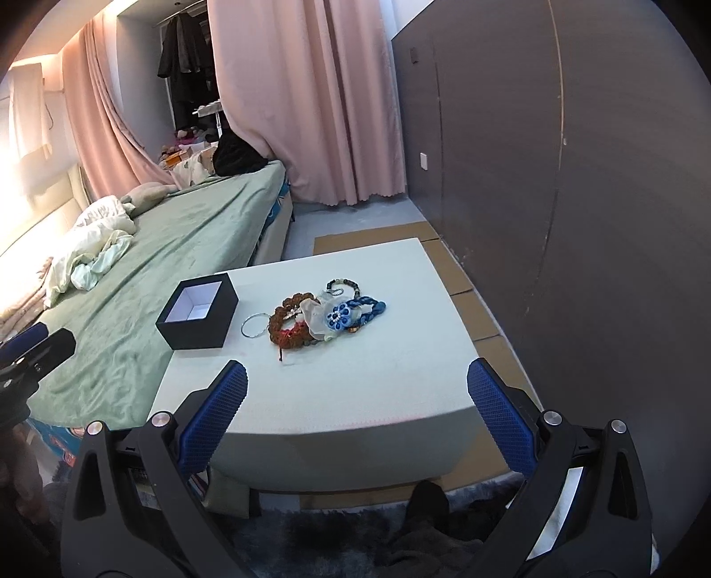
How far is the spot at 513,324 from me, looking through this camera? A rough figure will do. 78 cm
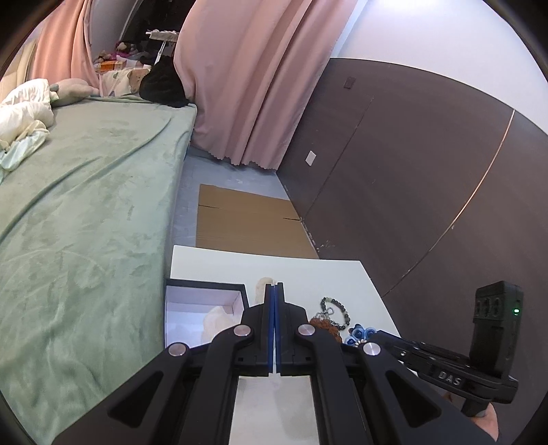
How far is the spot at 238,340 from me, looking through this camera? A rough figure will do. 7 cm
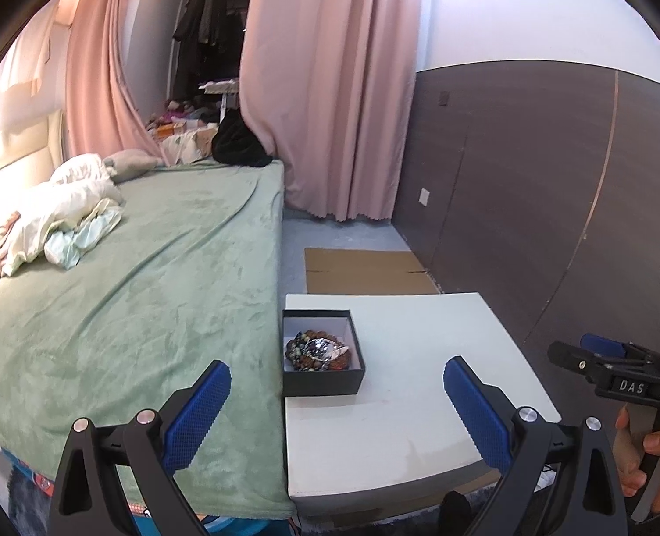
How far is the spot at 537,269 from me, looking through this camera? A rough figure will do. 71 cm
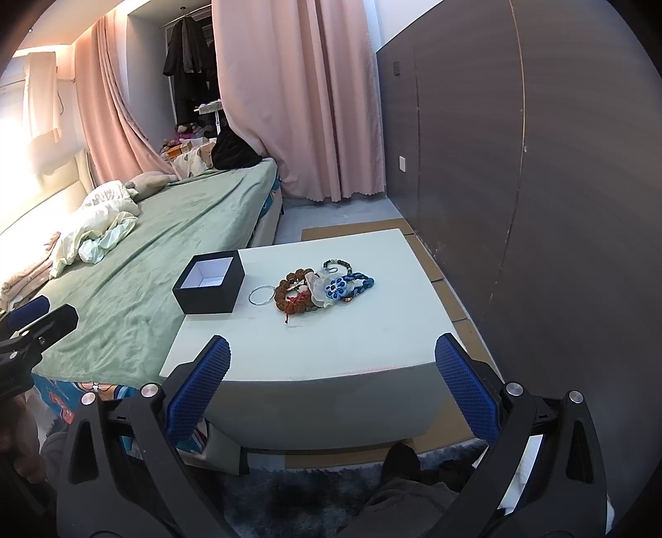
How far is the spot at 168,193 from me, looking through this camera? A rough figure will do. 144 cm
